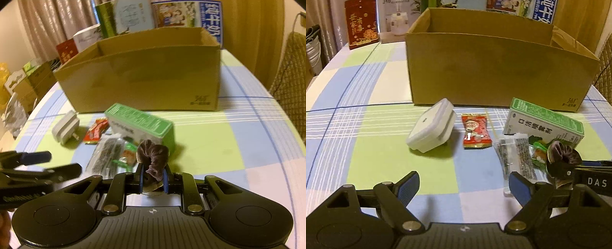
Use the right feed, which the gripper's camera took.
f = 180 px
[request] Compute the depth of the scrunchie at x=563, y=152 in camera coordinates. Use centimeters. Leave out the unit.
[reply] 20.2
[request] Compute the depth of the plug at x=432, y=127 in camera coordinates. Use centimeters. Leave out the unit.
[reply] 20.1
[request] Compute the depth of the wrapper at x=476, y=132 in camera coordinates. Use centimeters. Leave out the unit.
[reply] 25.5
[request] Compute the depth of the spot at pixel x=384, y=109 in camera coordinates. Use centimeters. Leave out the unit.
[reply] 30.0
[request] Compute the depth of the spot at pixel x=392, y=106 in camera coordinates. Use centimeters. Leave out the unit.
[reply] 30.7
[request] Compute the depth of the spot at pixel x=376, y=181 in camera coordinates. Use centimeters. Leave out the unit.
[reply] 20.3
